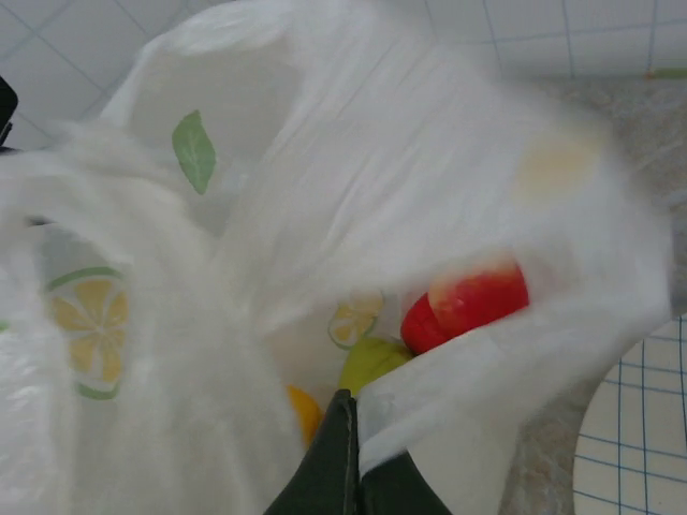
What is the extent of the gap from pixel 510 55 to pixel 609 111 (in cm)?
13.6

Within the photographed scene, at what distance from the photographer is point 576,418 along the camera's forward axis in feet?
0.881

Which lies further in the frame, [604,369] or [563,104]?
[563,104]

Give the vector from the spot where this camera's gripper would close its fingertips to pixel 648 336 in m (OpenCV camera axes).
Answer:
(0.188, 0.015, 0.167)

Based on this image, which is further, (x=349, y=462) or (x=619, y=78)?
(x=619, y=78)

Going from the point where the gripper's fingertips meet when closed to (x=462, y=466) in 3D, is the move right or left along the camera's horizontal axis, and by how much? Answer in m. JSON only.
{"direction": "right", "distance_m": 0.070}

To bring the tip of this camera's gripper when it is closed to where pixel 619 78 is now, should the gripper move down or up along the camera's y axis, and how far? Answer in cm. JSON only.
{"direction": "up", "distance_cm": 20.5}

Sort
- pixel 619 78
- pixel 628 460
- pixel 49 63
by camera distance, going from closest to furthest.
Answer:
pixel 628 460 → pixel 619 78 → pixel 49 63

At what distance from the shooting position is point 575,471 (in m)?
0.246

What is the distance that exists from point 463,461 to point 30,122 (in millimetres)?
561

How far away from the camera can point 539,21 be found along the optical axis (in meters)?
0.415

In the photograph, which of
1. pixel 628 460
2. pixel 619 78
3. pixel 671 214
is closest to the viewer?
pixel 628 460

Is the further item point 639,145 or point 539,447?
point 639,145

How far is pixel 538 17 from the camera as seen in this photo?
1.351 ft

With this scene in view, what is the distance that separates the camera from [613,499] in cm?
23.4

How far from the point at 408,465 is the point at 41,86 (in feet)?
1.936

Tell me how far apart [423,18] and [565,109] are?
200 millimetres

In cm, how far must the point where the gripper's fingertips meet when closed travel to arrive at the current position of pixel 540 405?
23.6

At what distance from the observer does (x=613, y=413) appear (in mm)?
253

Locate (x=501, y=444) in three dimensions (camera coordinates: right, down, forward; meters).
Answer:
(0.102, 0.124, 0.276)

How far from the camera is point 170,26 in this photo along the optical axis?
55.1 centimetres

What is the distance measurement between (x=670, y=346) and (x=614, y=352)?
1.20 inches

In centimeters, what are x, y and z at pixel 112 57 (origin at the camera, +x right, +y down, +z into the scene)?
(-29.1, -24.8, 51.4)

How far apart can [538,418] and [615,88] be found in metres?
0.315

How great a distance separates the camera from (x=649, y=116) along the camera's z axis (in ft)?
1.175

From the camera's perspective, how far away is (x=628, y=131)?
1.185 ft

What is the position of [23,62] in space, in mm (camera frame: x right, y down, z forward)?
(-357, -215, 457)
